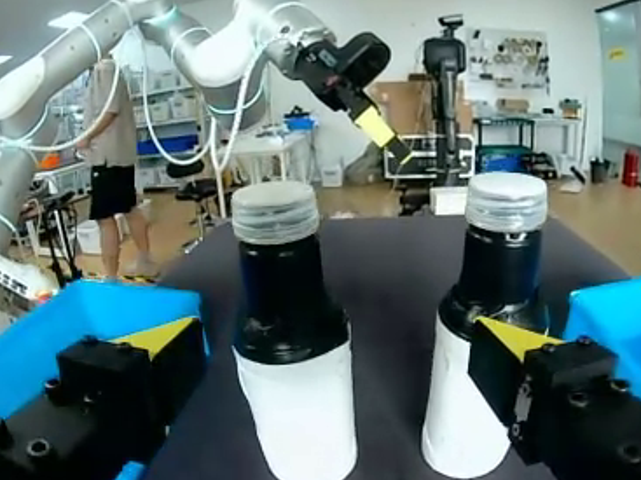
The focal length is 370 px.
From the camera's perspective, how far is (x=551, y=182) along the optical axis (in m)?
3.560

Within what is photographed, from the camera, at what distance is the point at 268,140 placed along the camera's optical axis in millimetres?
2413

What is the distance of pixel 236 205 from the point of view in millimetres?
159

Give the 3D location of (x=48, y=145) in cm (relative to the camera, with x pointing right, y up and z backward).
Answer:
(-54.4, 16.3, -56.6)

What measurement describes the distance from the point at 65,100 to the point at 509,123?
6.207 m

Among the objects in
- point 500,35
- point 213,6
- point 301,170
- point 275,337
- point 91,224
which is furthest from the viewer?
point 213,6

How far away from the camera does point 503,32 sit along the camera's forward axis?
361.2cm

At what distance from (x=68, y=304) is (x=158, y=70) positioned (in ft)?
15.390

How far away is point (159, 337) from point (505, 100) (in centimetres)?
478.8

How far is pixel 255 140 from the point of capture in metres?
2.482

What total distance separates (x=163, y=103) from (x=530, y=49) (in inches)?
184.58

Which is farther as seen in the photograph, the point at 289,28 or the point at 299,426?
the point at 289,28

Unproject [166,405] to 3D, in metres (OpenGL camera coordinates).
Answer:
(-0.041, -0.045, -0.086)

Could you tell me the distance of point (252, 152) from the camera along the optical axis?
2.229 metres

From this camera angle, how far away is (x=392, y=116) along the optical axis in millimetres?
3886

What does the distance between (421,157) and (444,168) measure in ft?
2.795

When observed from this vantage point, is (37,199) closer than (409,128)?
Yes

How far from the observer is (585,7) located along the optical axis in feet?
10.619

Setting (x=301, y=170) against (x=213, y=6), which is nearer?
(x=301, y=170)

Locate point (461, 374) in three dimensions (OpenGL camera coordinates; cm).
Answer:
(7.1, -7.2, -17.3)

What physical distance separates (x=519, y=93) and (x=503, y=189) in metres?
4.747

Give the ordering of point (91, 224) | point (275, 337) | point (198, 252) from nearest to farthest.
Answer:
point (275, 337) < point (198, 252) < point (91, 224)

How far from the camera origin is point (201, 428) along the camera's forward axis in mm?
264
